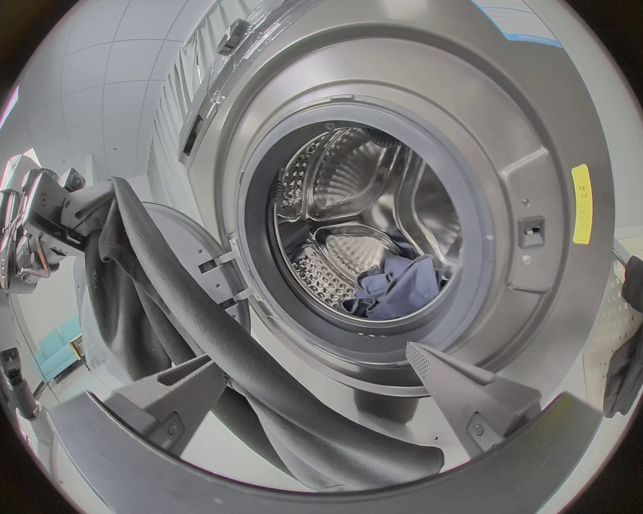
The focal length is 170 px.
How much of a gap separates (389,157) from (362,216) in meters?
0.16

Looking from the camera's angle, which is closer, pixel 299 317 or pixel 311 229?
pixel 299 317

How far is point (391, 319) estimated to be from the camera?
268 millimetres

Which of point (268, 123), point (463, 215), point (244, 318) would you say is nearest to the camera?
point (463, 215)

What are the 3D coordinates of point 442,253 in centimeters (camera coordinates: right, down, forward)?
(29.4, -0.7, 37.4)

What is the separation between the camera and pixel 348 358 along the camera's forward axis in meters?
0.24

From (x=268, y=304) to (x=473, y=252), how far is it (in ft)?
1.08

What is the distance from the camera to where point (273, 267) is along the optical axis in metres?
0.32

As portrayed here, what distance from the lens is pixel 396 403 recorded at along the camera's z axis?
22.9 centimetres

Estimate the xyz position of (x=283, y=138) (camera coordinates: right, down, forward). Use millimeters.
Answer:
(-40, -124, 158)

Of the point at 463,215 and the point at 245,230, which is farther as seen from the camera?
the point at 245,230

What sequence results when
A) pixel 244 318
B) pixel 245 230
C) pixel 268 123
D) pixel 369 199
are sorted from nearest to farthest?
pixel 268 123 → pixel 245 230 → pixel 244 318 → pixel 369 199

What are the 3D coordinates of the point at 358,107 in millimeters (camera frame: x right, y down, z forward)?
(28, -116, 108)

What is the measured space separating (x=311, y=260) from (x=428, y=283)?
359 mm

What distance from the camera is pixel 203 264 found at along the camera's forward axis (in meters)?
0.27

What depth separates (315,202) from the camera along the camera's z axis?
0.53m

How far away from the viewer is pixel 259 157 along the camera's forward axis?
0.597 feet

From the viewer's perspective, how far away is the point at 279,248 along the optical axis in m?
0.34

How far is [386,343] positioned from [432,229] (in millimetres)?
287

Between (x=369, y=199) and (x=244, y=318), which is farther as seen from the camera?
(x=369, y=199)

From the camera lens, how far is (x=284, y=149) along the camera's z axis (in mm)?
191

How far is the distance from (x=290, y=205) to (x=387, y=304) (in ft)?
1.27

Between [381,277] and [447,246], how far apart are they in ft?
0.63
